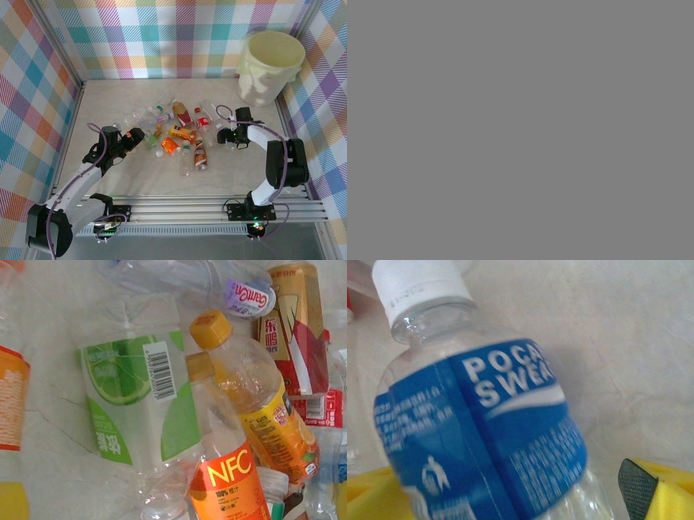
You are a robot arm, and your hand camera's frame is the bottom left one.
Operator: From this vantage point, how far off is the point at (320, 328)? Reply in plain English.
Robot: Looking through the camera, the point at (320, 328) is about 32.2cm away.
Operator: How far back from the lens is the yellow-cap juice bottle located at (266, 403)? Reply in plain English.
Robot: The yellow-cap juice bottle located at (266, 403) has a depth from the camera of 26.1cm.
Operator: Where along the depth axis is the red-and-gold bottle located at (298, 317), counting from the camera? Reply in plain English.
Robot: The range from the camera to the red-and-gold bottle located at (298, 317) is 30.8cm.
Operator: Is the point at (125, 330) located more distant from the camera compared to the point at (229, 359)? Return a boolean.
Robot: false
Operator: Which lies at the greater depth: the point at (211, 385) or the point at (172, 392)? Reply in plain English.
Robot: Of the point at (211, 385) and the point at (172, 392), the camera is farther from the point at (211, 385).
